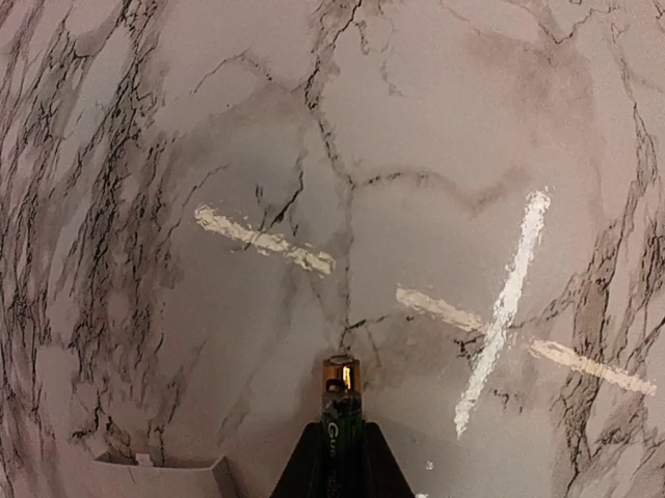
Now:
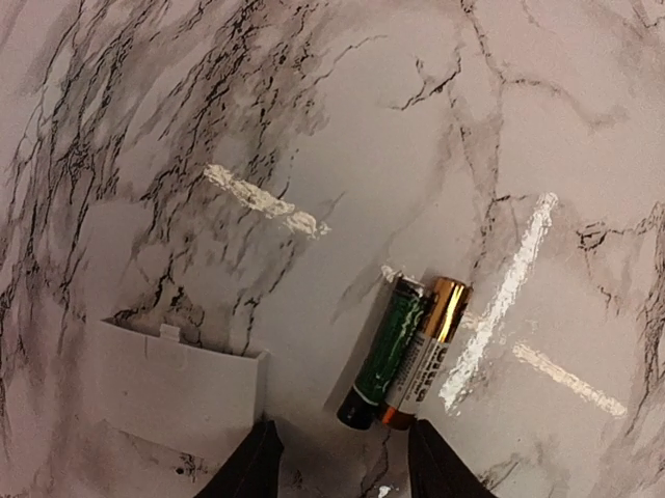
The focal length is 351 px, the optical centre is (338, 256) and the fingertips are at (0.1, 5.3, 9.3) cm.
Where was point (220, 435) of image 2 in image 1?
out of view
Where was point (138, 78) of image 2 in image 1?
[46, 236]
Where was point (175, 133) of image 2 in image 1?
[78, 291]
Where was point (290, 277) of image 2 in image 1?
[180, 411]
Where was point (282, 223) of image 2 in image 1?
[165, 368]
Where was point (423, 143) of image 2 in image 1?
[268, 281]
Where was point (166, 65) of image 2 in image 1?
[63, 224]
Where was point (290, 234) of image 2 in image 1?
[172, 378]
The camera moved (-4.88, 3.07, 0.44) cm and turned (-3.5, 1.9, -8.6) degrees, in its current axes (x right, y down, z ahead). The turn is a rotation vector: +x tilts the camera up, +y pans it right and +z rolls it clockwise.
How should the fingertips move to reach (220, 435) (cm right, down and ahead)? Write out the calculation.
In image 1: out of view, so can't triangulate
Depth by eye ≈ 8.9 cm
Right of the camera ≈ -3.4 cm
Down from the camera ≈ 5.2 cm
Offset = (right, down, depth) - fingertips = (-3.4, 5.2, 8.9) - (0.1, 5.3, 9.3) = (-3.5, -0.1, -0.4) cm
Between the fingers? maybe
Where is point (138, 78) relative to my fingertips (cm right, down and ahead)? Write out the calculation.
In image 1: (46, 236)
Lens distortion: too large to triangulate
Depth by eye ≈ 9.9 cm
Right of the camera ≈ -7.1 cm
Down from the camera ≈ -6.3 cm
Offset = (right, down, depth) - fingertips = (-7.1, -6.3, 9.9) - (0.1, 5.3, 9.3) = (-7.2, -11.6, 0.6) cm
Between the fingers? no
